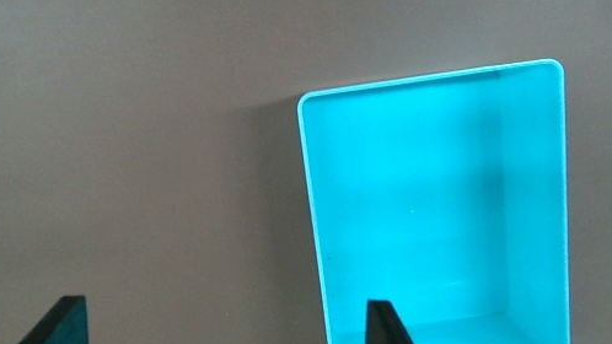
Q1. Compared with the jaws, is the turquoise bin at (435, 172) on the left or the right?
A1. Right.

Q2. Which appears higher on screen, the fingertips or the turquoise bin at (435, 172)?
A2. The turquoise bin at (435, 172).

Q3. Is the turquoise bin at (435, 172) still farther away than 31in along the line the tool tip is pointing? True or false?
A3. False.

